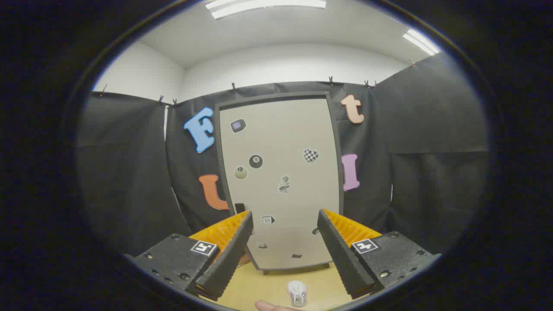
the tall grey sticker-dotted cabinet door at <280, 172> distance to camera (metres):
0.40
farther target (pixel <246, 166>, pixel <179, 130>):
pixel <179, 130>
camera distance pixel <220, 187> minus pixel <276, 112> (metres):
0.49
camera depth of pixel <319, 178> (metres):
0.40
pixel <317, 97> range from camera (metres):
0.39
